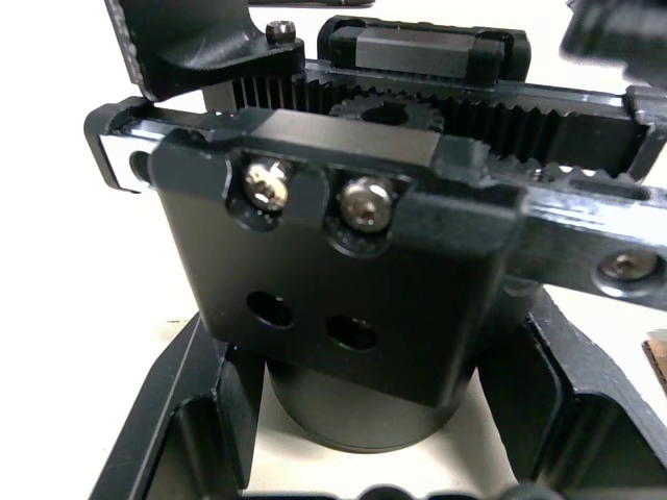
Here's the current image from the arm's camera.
<question>Find the real distance, not the image one, between point (501, 324) and point (421, 455). A rough figure will do. Write numbers in words.</question>
<answer>Four centimetres</answer>
<question>Give me the range from the camera to point (565, 451). A rough figure will do. Write numbers in words.</question>
<answer>Six centimetres</answer>
<question>Who's closer to the camera, point (421, 455) or point (230, 221)?</question>
<answer>Point (230, 221)</answer>
<question>Farther one, point (34, 227) or point (82, 442)?</question>
<answer>Point (34, 227)</answer>
<question>How far is it from point (34, 227) over to point (565, 451)? A rough figure will do. Write numbers in words.</question>
<answer>Fifteen centimetres</answer>
<question>How far away from the viewer does point (339, 441) sit? A rough figure will do. Write numbers in words.</question>
<answer>Eight centimetres</answer>
<question>Please estimate how far point (230, 221) lies from point (339, 441). A rough figure will do. Write numbers in words.</question>
<answer>Five centimetres</answer>
<question>What's the distance to point (501, 324) from the camera position? A rough figure will do. Write numbers in words.</question>
<answer>Six centimetres</answer>
